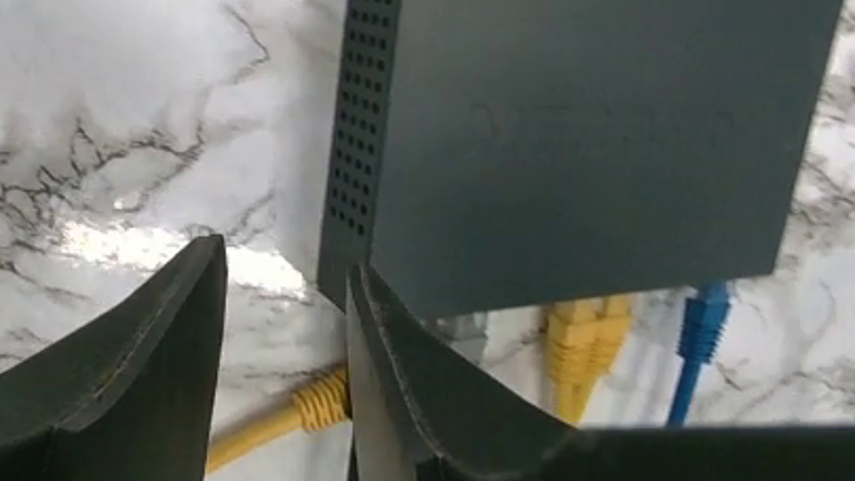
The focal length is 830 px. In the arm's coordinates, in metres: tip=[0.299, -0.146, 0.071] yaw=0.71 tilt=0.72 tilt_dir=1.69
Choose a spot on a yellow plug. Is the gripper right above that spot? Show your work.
Yellow plug: at (317, 406)
Going straight down, the gripper lands at: (174, 193)
Gap right in the picture ≈ 0.035 m
Gap up in the picture ≈ -0.065 m
Picture right, in the arm's axes = (cos(yaw), sin(yaw)) = (cos(0.71), sin(0.71)) = (0.758, 0.652)
Picture up, in the arm's axes = (-sin(yaw), cos(yaw)) = (-0.652, 0.758)
Move = gap right × picture right + gap up × picture up = 0.035 × (0.758, 0.652) + (-0.065) × (-0.652, 0.758) = (0.069, -0.026) m
Target = tip + move = (0.299, -0.146) + (0.069, -0.026) = (0.368, -0.172) m
Distance to move = √(0.069² + (-0.026)²) = 0.074 m
Lined up (within 0.02 m)? 0.074 ≥ 0.02, so no
